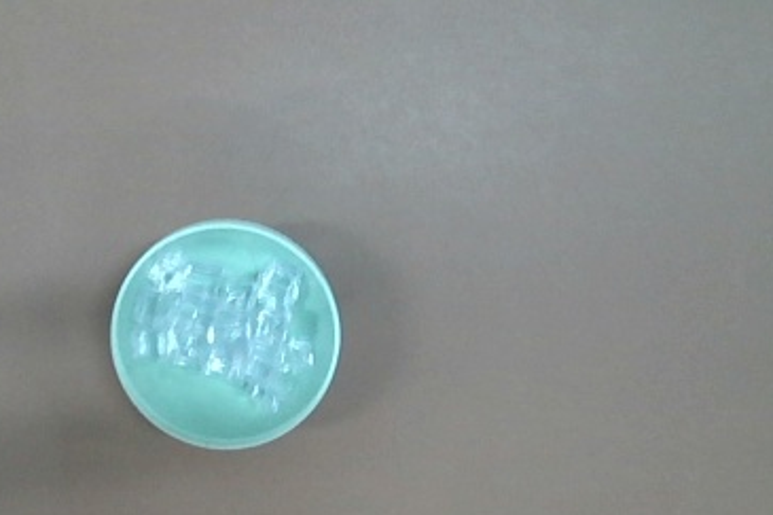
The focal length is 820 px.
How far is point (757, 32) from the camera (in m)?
0.503
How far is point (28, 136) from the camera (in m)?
0.520
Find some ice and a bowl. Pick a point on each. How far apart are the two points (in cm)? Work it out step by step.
Ice: at (225, 327), depth ≈ 51.0 cm
Bowl: at (140, 382), depth ≈ 49.8 cm
Difference across the image ≈ 6.1 cm
Depth difference = 51.0 - 49.8 = 1.2 cm
Distance = sqrt(difference across the image^2 + depth difference^2) = sqrt(6.1^2 + 1.2^2) = 6.2 cm
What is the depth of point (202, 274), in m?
0.510
